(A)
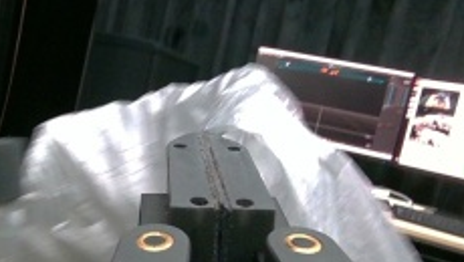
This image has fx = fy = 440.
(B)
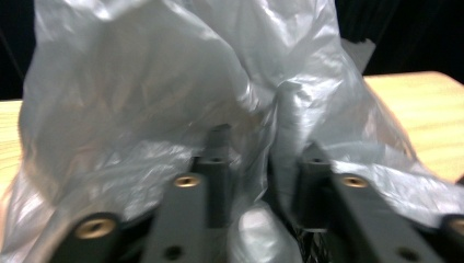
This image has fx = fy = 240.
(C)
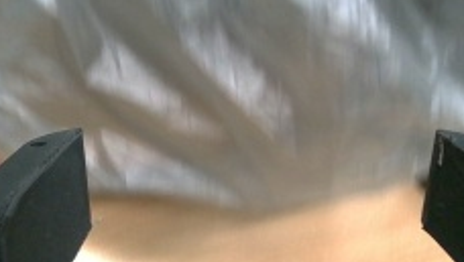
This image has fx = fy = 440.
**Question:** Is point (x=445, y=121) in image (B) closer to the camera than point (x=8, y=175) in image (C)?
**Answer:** no

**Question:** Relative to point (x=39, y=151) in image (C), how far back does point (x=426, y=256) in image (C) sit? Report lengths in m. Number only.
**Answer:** 0.13

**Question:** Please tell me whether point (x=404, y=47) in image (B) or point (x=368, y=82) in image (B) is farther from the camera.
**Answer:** point (x=404, y=47) in image (B)

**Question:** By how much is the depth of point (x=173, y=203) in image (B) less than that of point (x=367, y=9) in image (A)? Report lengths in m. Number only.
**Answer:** 2.00

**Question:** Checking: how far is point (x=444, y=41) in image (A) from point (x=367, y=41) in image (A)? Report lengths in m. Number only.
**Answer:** 0.29

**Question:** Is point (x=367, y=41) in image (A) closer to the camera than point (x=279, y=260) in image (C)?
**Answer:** no

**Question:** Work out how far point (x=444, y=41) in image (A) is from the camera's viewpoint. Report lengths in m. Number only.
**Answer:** 1.99

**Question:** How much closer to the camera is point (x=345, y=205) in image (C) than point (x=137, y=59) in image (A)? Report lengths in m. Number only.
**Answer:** 1.37

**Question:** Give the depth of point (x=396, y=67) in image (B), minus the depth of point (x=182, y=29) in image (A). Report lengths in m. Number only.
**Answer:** -1.04

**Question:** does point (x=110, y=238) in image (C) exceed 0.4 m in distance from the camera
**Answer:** no

